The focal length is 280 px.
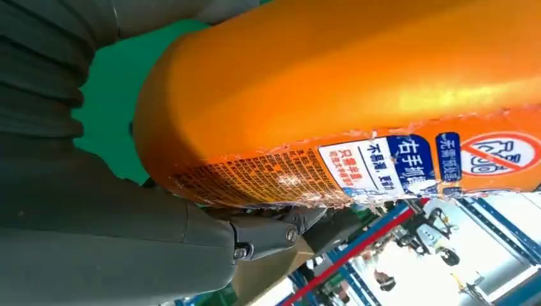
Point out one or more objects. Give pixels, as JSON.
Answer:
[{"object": "bottle", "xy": [358, 96]}]

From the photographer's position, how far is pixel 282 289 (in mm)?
538
